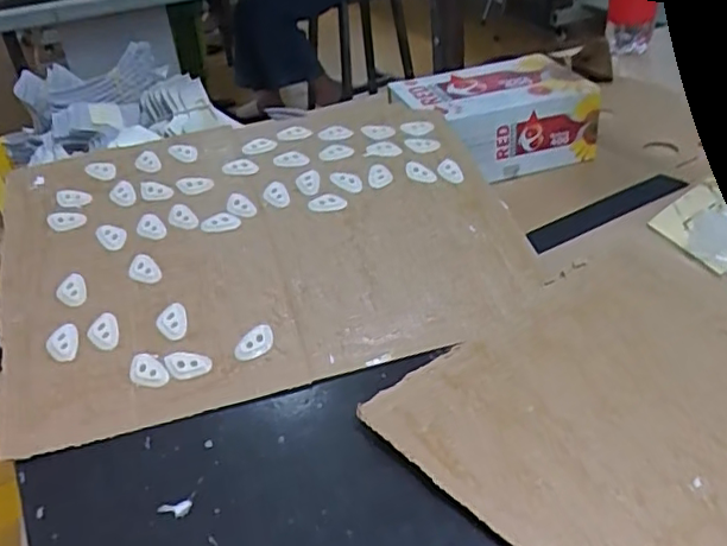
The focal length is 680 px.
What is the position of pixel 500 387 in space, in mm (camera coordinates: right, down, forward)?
(70, 59, 348)

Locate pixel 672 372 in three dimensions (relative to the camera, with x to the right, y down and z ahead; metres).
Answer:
(0.160, 0.051, 0.352)

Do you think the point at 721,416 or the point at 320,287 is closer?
the point at 721,416

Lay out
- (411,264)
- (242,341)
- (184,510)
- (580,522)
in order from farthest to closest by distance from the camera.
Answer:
(411,264)
(242,341)
(184,510)
(580,522)

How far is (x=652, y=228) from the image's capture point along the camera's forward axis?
49.6 cm

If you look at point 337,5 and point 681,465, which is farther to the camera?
point 337,5

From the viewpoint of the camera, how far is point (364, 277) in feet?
1.37

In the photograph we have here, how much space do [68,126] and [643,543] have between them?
0.48 m

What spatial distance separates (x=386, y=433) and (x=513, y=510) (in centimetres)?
6.9

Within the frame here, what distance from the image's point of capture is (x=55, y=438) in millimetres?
347

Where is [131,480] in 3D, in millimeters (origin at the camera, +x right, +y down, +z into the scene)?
(-112, 100, 328)

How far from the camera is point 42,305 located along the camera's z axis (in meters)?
0.41

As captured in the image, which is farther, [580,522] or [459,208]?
[459,208]

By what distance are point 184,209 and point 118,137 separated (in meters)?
0.11

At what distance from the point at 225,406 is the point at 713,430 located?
24.1cm

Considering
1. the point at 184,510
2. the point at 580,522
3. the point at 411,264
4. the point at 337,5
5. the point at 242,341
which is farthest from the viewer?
the point at 337,5

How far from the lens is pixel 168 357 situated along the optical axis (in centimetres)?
37.7

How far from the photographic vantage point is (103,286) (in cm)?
41.6

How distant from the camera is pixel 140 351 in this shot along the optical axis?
38.3cm

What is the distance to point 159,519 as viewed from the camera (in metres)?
0.31

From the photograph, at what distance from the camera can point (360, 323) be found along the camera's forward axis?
1.295 ft

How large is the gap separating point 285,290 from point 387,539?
16.8cm

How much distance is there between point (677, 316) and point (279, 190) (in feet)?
0.85
